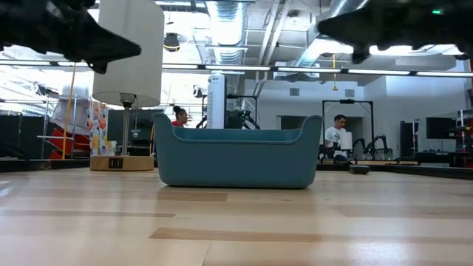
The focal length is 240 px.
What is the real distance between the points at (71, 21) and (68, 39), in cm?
2.6
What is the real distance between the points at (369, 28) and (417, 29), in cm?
5.8
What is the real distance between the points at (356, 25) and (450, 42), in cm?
12.9
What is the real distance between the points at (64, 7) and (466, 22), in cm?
51.5
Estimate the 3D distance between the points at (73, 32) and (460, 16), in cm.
48.8
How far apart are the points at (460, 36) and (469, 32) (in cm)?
0.9
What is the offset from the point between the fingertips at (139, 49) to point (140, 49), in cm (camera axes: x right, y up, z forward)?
0.0, 0.1, 0.2
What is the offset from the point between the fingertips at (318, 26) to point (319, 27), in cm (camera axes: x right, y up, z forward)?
-0.1, -0.4, -0.5
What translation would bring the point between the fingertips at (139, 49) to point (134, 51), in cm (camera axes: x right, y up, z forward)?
-0.4, -0.6, -0.8
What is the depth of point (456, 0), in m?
0.30
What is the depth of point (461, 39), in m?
0.32
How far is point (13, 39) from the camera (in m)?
0.32
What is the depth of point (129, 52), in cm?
35.5
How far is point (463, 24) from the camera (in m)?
0.30
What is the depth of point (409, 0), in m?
0.27
